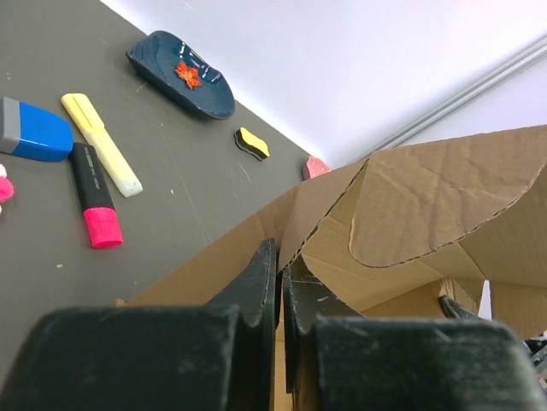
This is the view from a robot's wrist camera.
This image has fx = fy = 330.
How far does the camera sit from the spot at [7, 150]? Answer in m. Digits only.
0.260

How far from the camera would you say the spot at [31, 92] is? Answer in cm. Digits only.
31.0

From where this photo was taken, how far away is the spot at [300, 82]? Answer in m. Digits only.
0.713

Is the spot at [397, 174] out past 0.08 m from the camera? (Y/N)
Y.

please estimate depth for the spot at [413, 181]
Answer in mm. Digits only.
103

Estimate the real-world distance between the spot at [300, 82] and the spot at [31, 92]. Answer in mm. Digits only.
516

